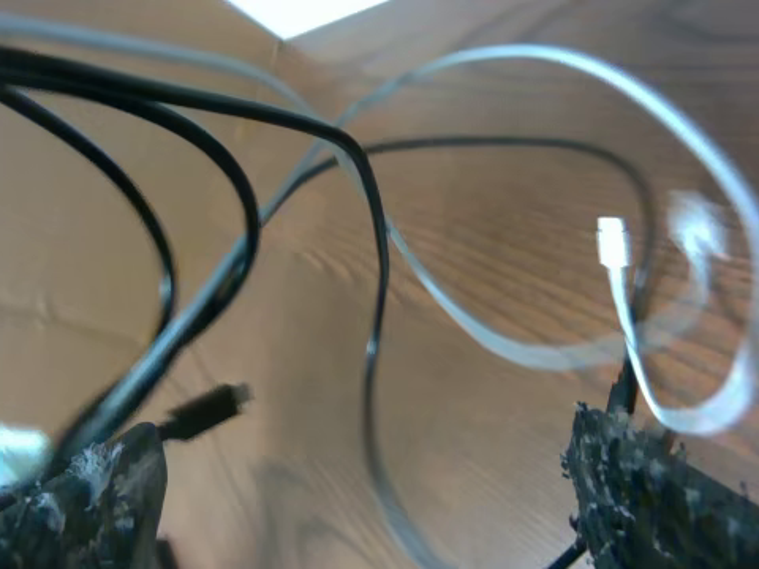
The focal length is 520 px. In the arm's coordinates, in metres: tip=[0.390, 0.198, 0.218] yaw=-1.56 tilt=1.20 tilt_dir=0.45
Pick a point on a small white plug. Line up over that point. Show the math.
Small white plug: at (612, 236)
Going straight down, the gripper lands at: (738, 554)
Offset right in the image ≈ -0.004 m
Offset up in the image ≈ 0.174 m
Image right, in the arm's axes = (cos(yaw), sin(yaw)) = (cos(-1.56), sin(-1.56)) = (0.011, -1.000)
Image up, in the arm's axes = (-sin(yaw), cos(yaw)) = (1.000, 0.011)
Move = offset right × image right + offset up × image up = -0.004 × (0.011, -1.000) + 0.174 × (1.000, 0.011) = (0.174, 0.006) m
Target = tip + move = (0.390, 0.198) + (0.174, 0.006) = (0.564, 0.204) m
Length of the move = √(0.174² + 0.006²) = 0.174 m
Lined up before the move (within 0.02 m)? 0.174 ≥ 0.02, so no
